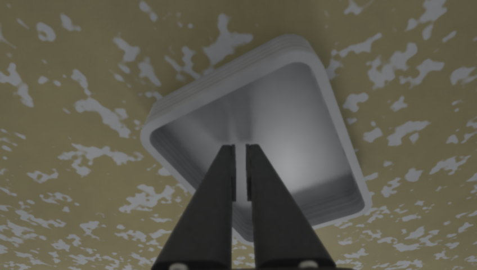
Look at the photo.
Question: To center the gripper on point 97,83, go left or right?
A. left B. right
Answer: A

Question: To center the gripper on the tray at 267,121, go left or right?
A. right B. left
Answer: A

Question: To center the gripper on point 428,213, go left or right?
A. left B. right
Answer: B

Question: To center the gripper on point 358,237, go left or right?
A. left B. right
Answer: B

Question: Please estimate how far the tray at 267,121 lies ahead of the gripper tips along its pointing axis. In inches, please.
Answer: 0.4 inches

